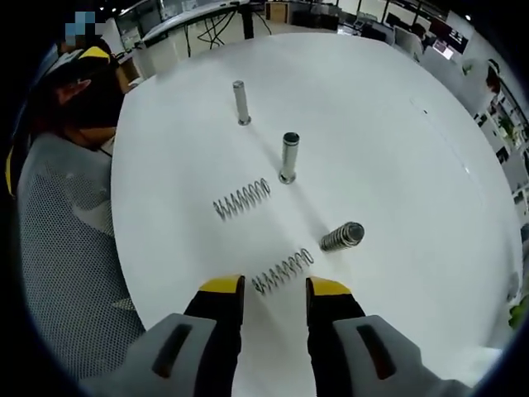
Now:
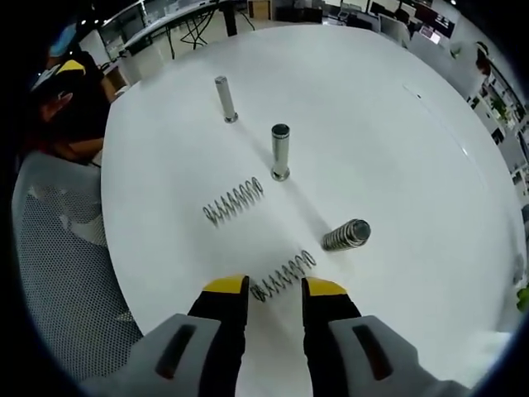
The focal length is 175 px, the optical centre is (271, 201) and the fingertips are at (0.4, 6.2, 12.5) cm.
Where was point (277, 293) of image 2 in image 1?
[276, 286]
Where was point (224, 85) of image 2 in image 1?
[241, 90]
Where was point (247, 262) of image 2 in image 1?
[249, 257]
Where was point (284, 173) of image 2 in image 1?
[291, 177]
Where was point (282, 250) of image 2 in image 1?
[283, 247]
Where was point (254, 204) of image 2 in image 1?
[260, 203]
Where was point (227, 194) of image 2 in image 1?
[237, 192]
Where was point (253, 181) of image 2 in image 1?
[261, 182]
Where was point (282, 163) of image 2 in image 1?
[289, 167]
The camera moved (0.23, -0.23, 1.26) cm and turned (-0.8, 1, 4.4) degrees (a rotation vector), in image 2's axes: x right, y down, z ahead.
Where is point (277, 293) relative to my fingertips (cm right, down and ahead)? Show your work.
In image 1: (276, 286)
Lens distortion: small
With the camera's turn undone = (276, 286) rotated by (0.8, -1, -4.4) degrees = (279, 282)
Disparity in y = 282 - 293 = -11 px
Pixels from centre = 282 - 201 = 81 px
Depth = (focal length * move down - pixels from centre * move ahead) / disparity = (175 * (-0.23) - 81 * 1.26) / (-11) = (-40.25 - 102.06) / (-11) = -142.31 / (-11) = 12.9 cm
Right of the camera ≈ 0.5 cm
Down from the camera ≈ 7.5 cm
Offset = (right, down, depth) - fingertips = (0.5, 7.5, 12.9) - (0.4, 6.2, 12.5) = (0.1, 1.3, 0.4) cm
Between the fingers? maybe
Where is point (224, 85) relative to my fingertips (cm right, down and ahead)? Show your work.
In image 1: (241, 90)
Lens distortion: too large to triangulate
Depth by eye ≈ 13.8 cm
Right of the camera ≈ -4.5 cm
Down from the camera ≈ -11.2 cm
Offset = (right, down, depth) - fingertips = (-4.5, -11.2, 13.8) - (0.4, 6.2, 12.5) = (-4.9, -17.4, 1.3) cm
Between the fingers? no
